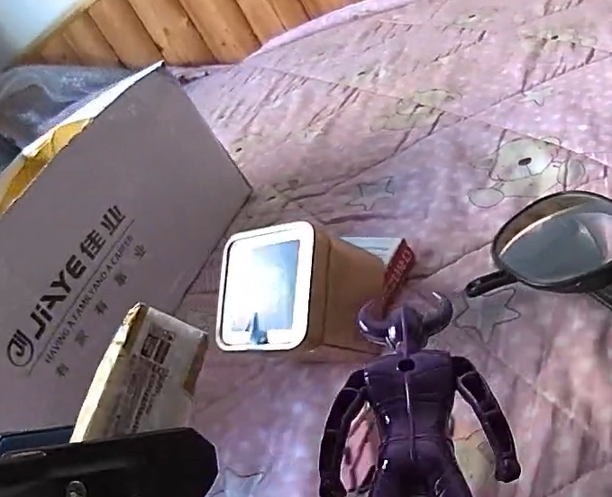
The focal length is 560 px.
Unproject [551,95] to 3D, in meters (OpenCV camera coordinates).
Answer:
(0.149, -0.104, 0.322)

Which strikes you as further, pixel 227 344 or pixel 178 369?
pixel 227 344

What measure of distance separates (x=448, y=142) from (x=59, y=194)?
8.89 inches

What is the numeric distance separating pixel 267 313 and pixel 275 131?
312 millimetres

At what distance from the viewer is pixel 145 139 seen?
1.091 feet

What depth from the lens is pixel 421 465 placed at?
0.116m

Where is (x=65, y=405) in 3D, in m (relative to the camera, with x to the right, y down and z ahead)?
(-0.132, 0.076, 0.271)

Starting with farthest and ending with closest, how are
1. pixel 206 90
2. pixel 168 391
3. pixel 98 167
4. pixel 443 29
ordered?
pixel 206 90
pixel 443 29
pixel 98 167
pixel 168 391

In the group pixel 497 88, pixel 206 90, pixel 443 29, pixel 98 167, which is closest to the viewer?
pixel 98 167

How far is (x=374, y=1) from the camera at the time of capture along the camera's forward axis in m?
0.653

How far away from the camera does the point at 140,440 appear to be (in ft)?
0.394

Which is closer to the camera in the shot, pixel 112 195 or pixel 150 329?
pixel 150 329

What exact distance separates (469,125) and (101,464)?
0.970 ft

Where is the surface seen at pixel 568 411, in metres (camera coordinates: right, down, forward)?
(0.087, 0.052, 0.164)

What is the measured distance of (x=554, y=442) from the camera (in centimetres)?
15.8

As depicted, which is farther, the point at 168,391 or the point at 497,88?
the point at 497,88

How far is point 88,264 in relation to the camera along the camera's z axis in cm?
29.3

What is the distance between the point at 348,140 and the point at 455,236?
0.164 metres

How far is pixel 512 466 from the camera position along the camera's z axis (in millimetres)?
126

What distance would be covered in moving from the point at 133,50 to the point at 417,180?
741 mm

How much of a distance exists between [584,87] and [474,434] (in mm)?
247

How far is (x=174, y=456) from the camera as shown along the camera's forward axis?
12.5cm

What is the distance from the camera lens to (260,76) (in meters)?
0.668
